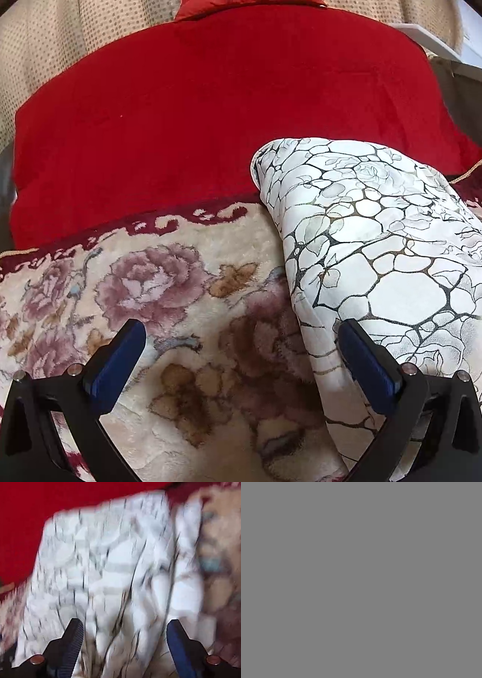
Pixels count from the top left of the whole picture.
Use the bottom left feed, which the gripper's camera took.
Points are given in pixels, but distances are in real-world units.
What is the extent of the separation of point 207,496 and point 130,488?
179 mm

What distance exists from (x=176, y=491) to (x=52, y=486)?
1.174 feet

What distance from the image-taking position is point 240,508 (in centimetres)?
20.1

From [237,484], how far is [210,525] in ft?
0.31

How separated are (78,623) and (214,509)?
0.23 meters

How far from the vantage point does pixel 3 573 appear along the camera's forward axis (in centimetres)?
84.4

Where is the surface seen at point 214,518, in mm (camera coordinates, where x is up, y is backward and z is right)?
(80, -224, 126)

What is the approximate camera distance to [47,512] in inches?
20.83

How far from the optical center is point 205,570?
198 mm

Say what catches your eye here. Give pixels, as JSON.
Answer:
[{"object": "garment", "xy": [112, 554]}]

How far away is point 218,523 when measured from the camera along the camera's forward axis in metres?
0.22

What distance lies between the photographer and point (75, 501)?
0.46 meters

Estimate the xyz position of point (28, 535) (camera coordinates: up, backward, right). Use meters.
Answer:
(0.156, -0.619, -0.329)

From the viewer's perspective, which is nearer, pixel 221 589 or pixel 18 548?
pixel 221 589

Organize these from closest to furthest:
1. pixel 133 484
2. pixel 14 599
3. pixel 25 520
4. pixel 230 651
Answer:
pixel 230 651 < pixel 133 484 < pixel 25 520 < pixel 14 599

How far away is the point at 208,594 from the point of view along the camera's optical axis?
18.2 centimetres

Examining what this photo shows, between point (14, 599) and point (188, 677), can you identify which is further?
point (14, 599)

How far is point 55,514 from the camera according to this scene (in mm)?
517
